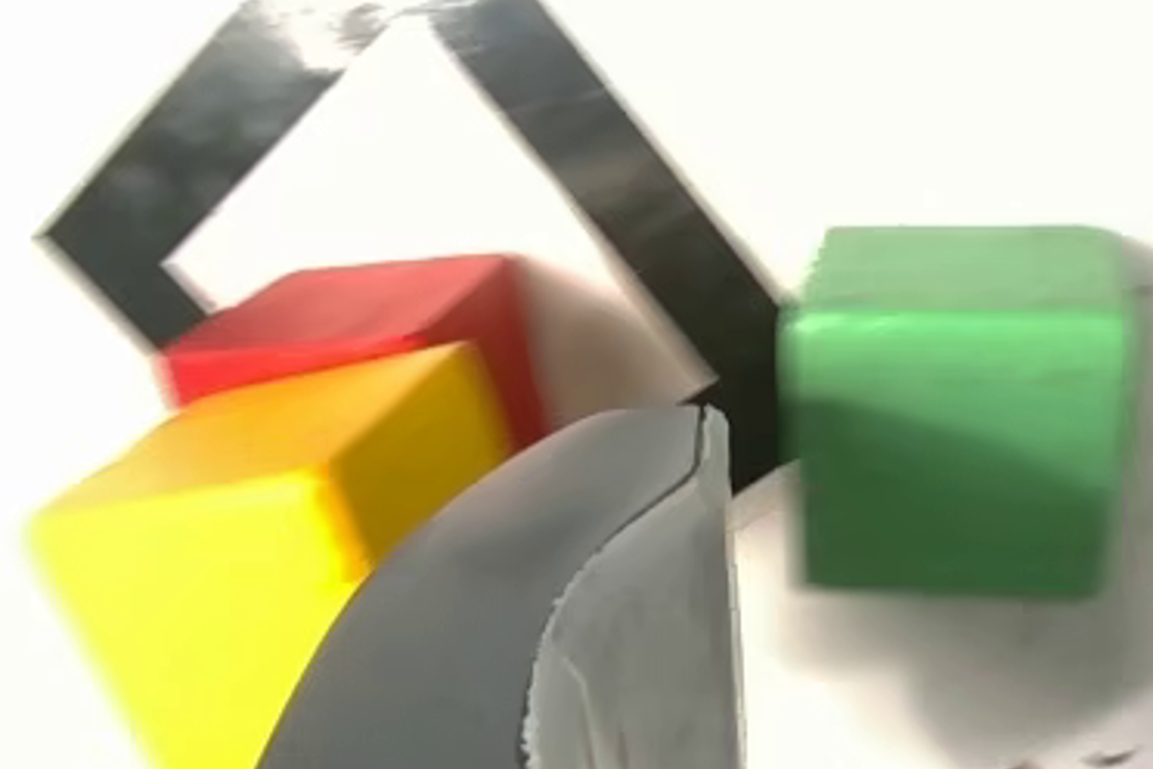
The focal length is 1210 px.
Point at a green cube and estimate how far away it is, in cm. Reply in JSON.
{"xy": [956, 361], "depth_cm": 14.2}
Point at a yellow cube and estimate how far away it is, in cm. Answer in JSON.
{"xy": [206, 556], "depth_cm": 12.6}
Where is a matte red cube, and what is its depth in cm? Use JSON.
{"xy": [348, 314], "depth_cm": 16.8}
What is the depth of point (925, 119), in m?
0.168
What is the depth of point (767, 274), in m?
0.183
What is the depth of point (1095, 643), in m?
0.203
